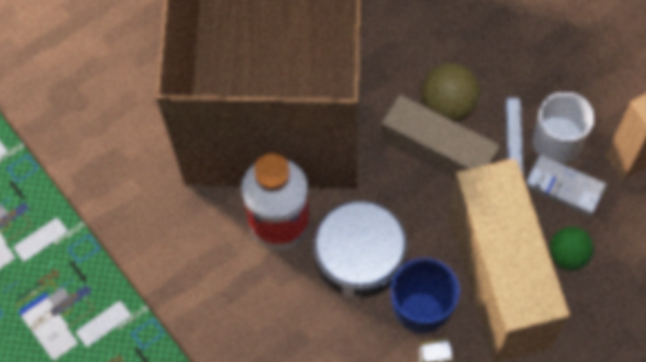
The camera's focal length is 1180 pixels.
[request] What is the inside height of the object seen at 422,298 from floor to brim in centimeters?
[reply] 6.4
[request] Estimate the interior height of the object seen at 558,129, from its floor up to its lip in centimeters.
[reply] 4.6
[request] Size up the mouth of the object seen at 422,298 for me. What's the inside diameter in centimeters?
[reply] 5.5
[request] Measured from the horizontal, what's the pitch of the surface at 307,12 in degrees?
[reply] 0
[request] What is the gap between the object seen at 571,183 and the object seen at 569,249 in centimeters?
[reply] 2.8
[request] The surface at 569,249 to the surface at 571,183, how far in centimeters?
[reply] 8.4
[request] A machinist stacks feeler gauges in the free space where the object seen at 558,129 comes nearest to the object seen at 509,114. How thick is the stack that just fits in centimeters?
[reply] 1.4
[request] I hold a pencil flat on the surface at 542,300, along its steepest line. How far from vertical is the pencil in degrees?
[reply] 90
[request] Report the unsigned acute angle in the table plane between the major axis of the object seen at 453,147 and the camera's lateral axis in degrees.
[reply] 30
